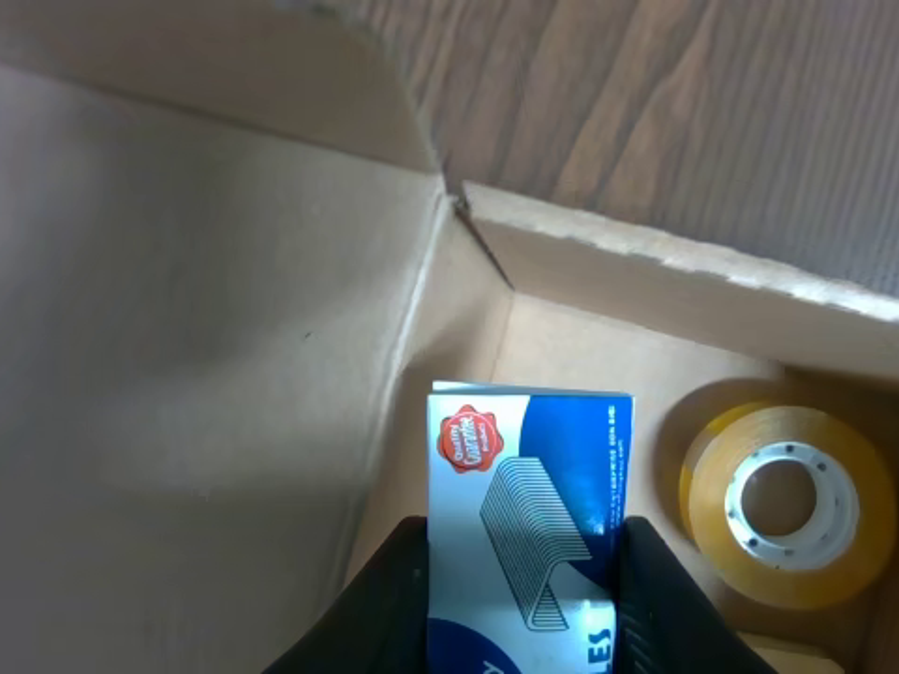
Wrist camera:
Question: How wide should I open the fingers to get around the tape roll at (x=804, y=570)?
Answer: 5.9 centimeters

